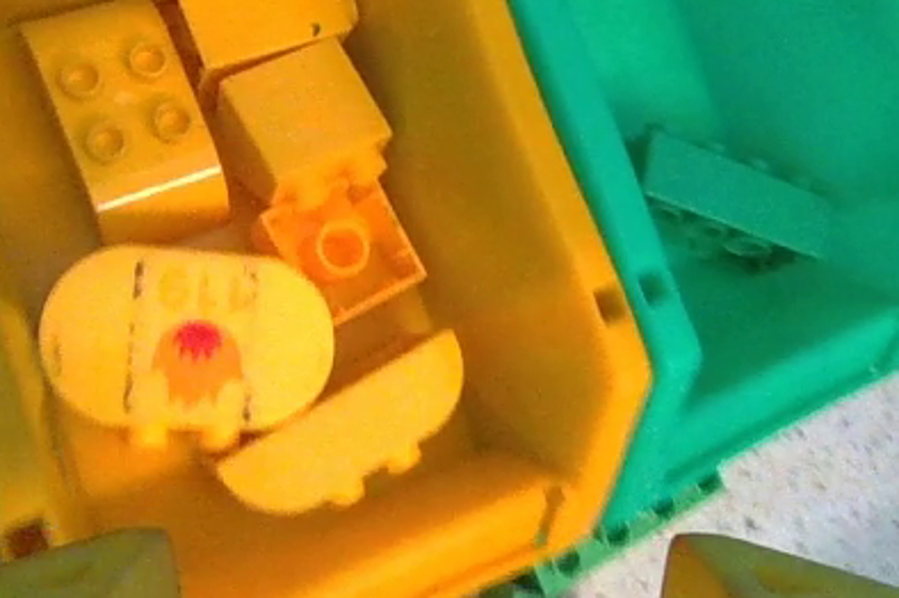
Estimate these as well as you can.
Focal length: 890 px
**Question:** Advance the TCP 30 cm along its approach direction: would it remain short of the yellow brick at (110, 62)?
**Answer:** No.

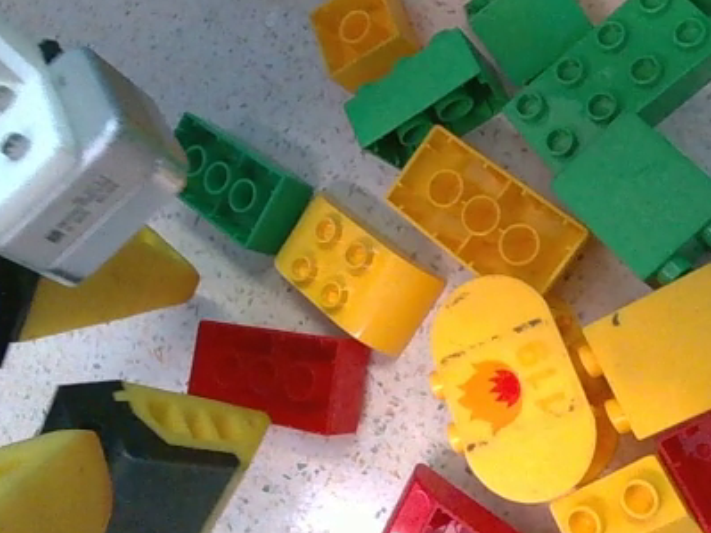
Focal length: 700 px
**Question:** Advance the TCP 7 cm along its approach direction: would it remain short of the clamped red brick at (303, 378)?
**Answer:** Yes.

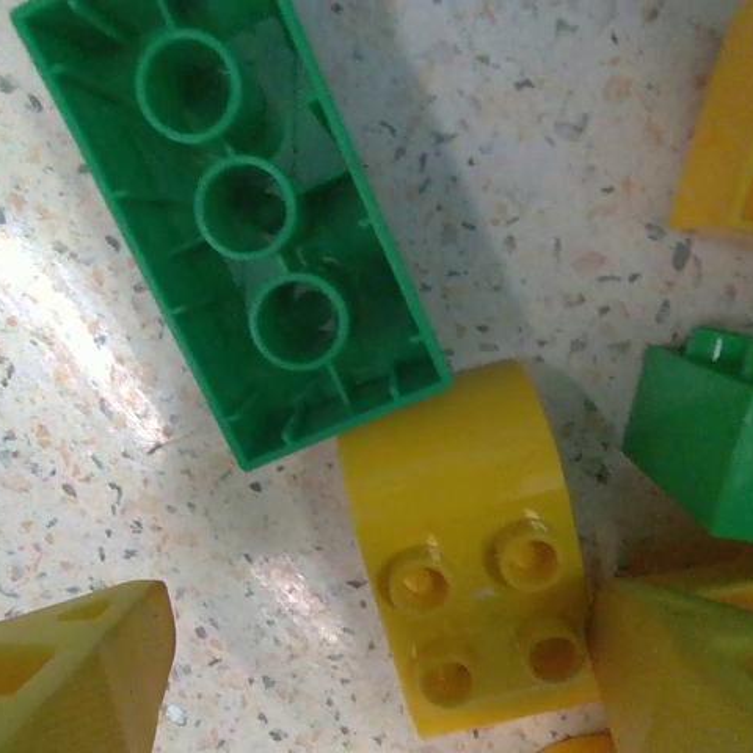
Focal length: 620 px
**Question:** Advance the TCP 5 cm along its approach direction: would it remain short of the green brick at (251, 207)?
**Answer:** No.

